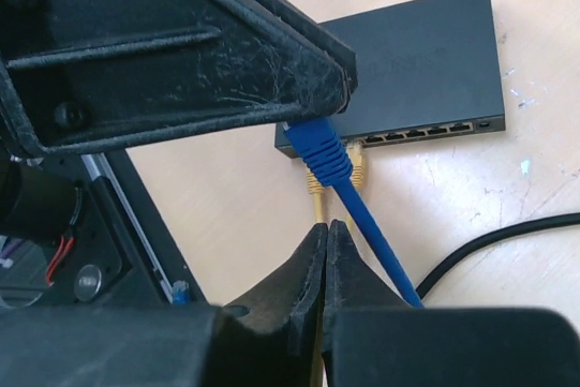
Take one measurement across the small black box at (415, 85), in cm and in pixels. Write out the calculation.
Physical size: about 10.1 cm
Edge pixels: (405, 2), (422, 140)
Apparent size = sqrt((422 - 405)^2 + (140 - 2)^2) = 139 px
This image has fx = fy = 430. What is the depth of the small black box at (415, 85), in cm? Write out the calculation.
Depth = focal length * physical size / apparent size = 430 * 10.1 / 139 = 31.2 cm
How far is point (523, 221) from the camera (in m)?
0.252
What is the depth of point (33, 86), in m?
0.103
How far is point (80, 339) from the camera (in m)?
0.033
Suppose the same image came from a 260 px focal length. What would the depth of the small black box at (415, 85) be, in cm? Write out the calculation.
Depth = focal length * physical size / apparent size = 260 * 10.1 / 139 = 18.9 cm
